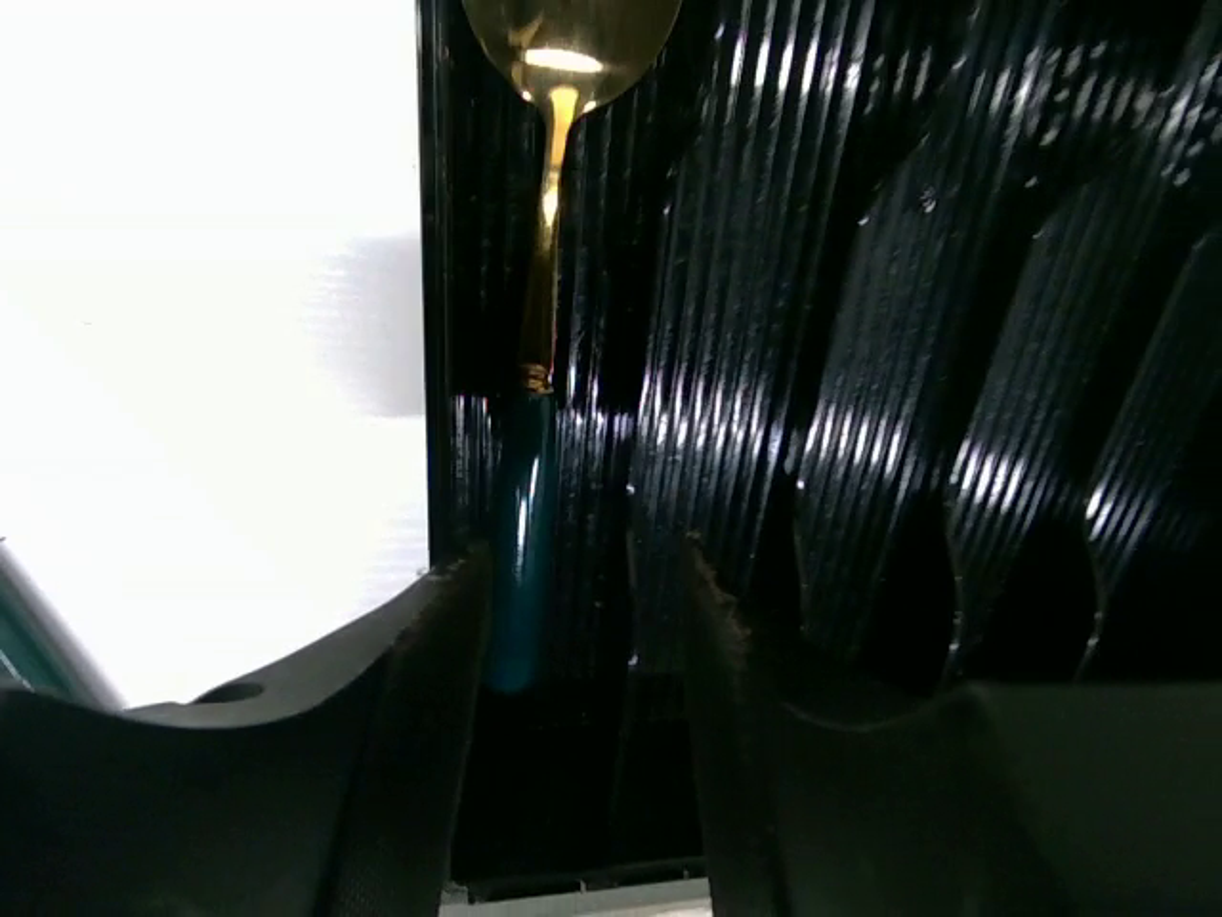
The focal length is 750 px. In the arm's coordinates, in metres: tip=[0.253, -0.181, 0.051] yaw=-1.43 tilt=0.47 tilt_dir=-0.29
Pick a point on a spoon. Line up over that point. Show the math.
Spoon: at (569, 56)
Going straight down, the gripper lands at: (561, 487)
Gap right in the picture ≈ 0.001 m
Gap up in the picture ≈ 0.087 m
Picture right, in the arm's axes = (cos(yaw), sin(yaw)) = (cos(-1.43), sin(-1.43)) = (0.140, -0.990)
Picture up, in the arm's axes = (-sin(yaw), cos(yaw)) = (0.990, 0.140)
Move = gap right · picture right + gap up · picture up = 0.001 · (0.140, -0.990) + 0.087 · (0.990, 0.140) = (0.086, 0.011) m
New position = tip + move = (0.253, -0.181) + (0.086, 0.011) = (0.339, -0.170) m
Distance to move = √(0.086² + 0.011²) = 0.087 m
Already lined up (within 0.02 m)? 0.087 ≥ 0.02, so no
